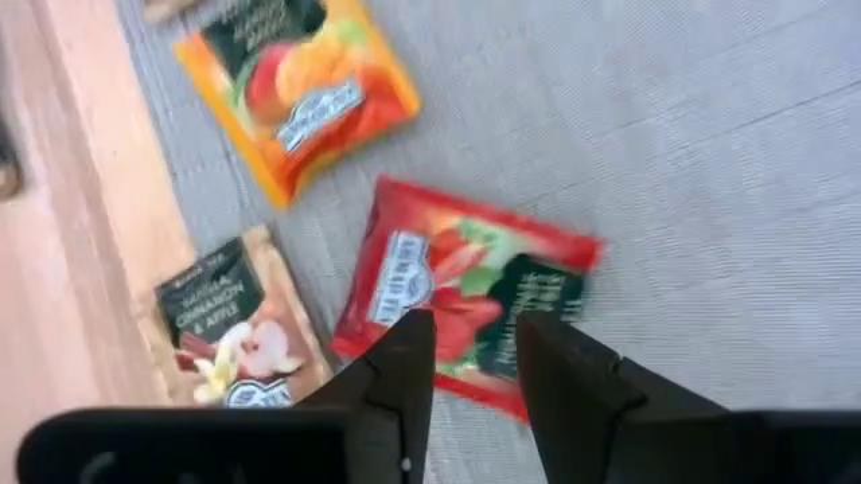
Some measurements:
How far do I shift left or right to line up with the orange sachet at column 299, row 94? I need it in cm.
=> 5.9 centimetres to the left
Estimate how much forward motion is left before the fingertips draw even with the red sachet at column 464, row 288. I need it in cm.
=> 3.4 centimetres
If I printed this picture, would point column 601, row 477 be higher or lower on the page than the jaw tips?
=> lower
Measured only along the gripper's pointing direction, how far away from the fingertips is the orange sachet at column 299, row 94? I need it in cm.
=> 6.7 centimetres
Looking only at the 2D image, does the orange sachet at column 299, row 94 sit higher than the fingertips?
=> yes
